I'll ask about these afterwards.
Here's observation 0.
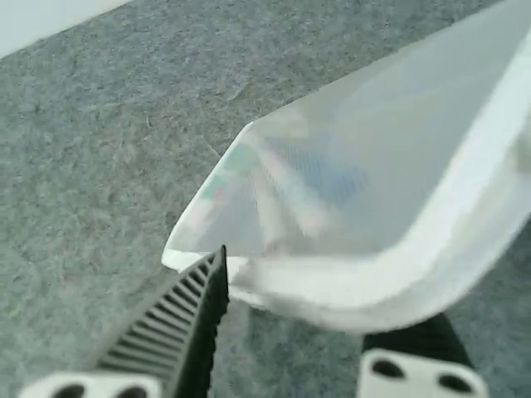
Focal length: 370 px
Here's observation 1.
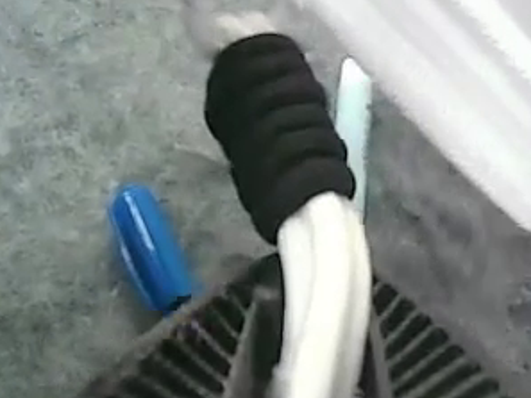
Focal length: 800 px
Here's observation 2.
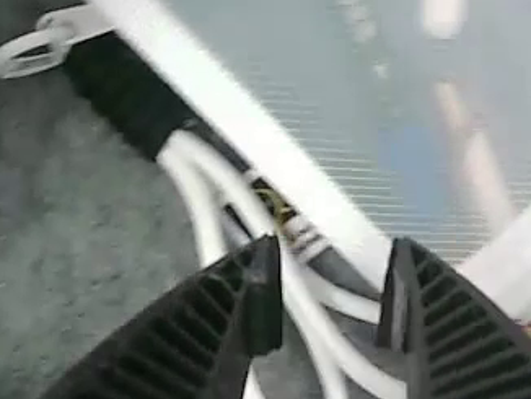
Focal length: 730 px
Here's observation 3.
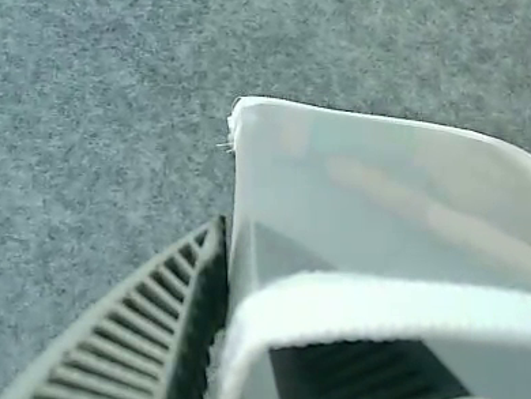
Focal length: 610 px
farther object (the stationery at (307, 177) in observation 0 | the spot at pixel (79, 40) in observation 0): spot at pixel (79, 40) in observation 0
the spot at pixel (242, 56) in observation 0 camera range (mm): 312
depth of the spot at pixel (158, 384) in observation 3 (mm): 93
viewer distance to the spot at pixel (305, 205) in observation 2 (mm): 196
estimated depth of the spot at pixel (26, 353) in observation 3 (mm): 255
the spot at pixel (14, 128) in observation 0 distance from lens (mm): 308
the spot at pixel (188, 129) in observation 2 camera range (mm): 196
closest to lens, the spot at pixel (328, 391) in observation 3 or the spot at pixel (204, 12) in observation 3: spot at pixel (328, 391) in observation 3
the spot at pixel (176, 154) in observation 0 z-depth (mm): 279
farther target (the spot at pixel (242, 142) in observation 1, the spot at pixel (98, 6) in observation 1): spot at pixel (98, 6) in observation 1
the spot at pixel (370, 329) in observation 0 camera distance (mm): 87
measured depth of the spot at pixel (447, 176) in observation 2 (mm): 197
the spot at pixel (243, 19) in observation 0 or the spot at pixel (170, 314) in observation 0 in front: spot at pixel (170, 314) in observation 0
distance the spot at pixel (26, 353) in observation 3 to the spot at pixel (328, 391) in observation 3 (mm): 196
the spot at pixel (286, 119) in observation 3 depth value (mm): 270
